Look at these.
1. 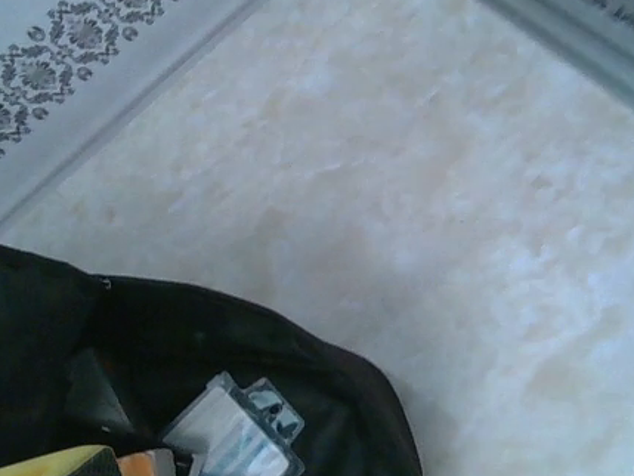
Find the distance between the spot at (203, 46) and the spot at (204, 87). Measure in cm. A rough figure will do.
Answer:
5
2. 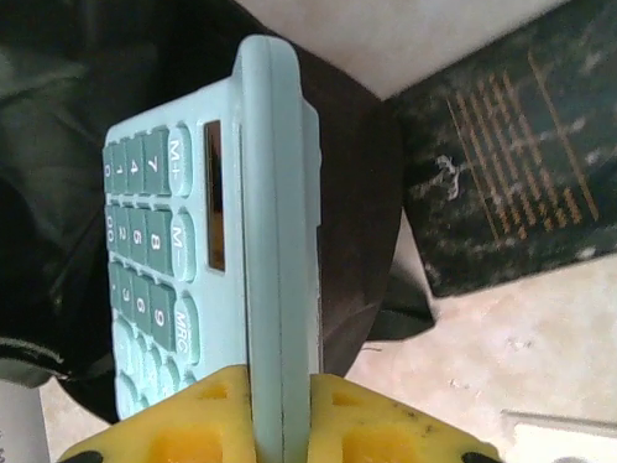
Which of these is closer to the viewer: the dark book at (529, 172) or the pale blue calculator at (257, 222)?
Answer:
pale blue calculator
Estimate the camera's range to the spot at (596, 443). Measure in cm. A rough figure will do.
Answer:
29
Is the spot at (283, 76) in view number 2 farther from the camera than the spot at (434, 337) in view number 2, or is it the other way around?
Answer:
spot at (434, 337) in view number 2
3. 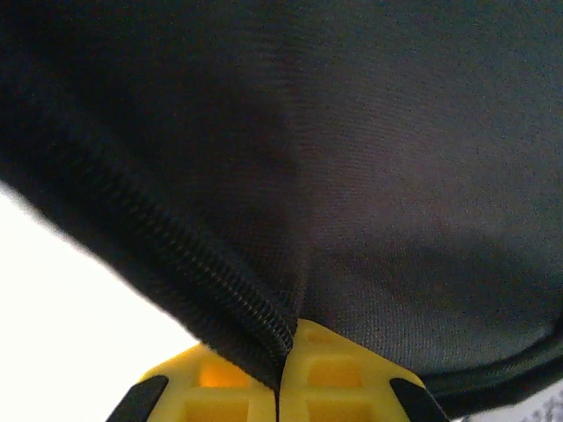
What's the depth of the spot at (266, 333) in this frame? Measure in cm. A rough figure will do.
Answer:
7
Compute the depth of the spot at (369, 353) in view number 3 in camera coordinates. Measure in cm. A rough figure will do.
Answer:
7
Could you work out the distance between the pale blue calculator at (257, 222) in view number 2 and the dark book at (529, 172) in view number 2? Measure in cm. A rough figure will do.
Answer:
26
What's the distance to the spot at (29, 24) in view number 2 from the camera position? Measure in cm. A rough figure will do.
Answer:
22
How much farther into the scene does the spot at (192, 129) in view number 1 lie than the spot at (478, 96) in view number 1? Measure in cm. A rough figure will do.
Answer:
12
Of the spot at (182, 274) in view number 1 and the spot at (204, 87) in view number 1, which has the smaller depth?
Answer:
spot at (182, 274) in view number 1
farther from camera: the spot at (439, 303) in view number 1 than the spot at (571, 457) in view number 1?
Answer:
yes
